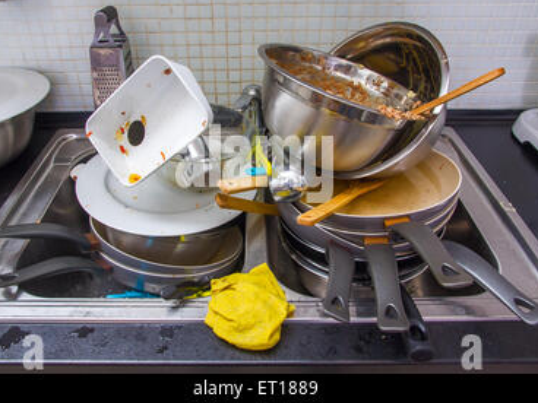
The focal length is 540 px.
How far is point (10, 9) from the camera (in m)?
1.05
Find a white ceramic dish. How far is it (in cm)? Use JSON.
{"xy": [148, 203], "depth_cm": 93.5}
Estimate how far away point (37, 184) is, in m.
1.02
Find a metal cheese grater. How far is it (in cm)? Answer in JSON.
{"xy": [108, 54], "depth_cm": 99.2}
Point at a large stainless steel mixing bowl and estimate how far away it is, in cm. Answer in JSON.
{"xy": [329, 108], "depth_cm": 76.9}
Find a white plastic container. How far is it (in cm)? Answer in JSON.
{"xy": [148, 120], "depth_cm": 90.7}
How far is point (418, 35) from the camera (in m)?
0.90
